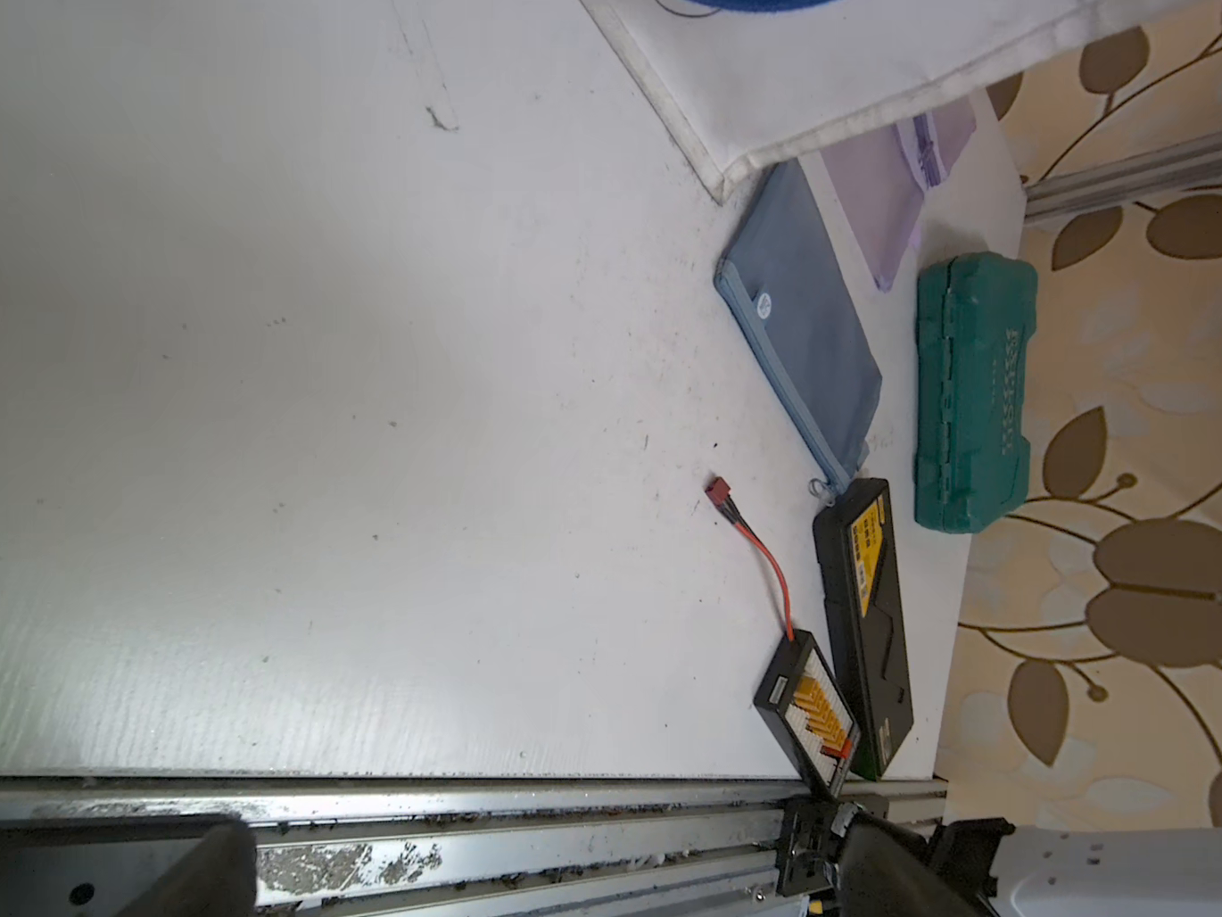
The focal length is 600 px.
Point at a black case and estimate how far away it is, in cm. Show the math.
Pixel: (868, 640)
Opposite edges: (850, 485), (877, 777)
Size in the image = √((877 − 850)² + (777 − 485)²) = 293 px
Physical size ≈ 24.9 cm
Distance from the camera = focal length × physical size ÷ size in the image = 600 × 24.9 ÷ 293 = 51.0 cm
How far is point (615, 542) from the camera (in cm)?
33.6
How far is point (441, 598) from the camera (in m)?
0.270
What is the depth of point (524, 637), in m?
0.302
